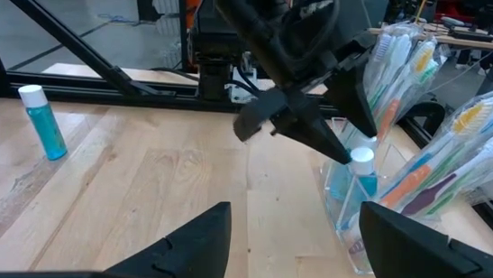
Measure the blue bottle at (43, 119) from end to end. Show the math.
True size ≈ 9.2 cm
Opposite edges: (28, 86), (60, 157)
Apparent size = √((60 - 28)² + (157 - 86)²) = 78 px
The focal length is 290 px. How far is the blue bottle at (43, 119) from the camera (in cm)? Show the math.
Distance = focal length × true size / apparent size = 290 × 9.2 / 78 = 34.2 cm
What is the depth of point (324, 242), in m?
0.311
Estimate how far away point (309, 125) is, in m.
0.265
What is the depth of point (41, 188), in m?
0.329
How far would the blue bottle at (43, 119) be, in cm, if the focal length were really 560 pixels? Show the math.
Distance = focal length × true size / apparent size = 560 × 9.2 / 78 = 66.1 cm
